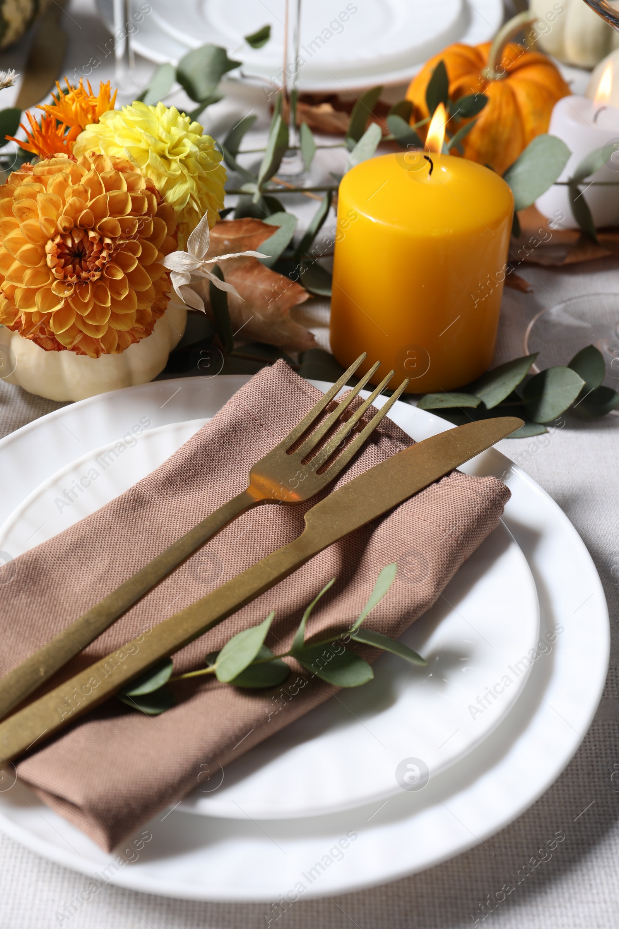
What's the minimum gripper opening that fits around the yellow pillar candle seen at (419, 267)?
About 6.8 centimetres, judging by the image.
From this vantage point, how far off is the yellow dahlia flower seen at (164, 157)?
It's 45.9 centimetres away.
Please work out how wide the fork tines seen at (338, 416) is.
Around 2.2 centimetres, I'd say.
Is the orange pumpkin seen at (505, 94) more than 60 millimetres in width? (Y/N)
Y
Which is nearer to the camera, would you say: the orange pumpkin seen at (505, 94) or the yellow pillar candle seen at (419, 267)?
The yellow pillar candle, by the look of it.
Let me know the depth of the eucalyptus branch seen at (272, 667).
Close to 36.0 centimetres.
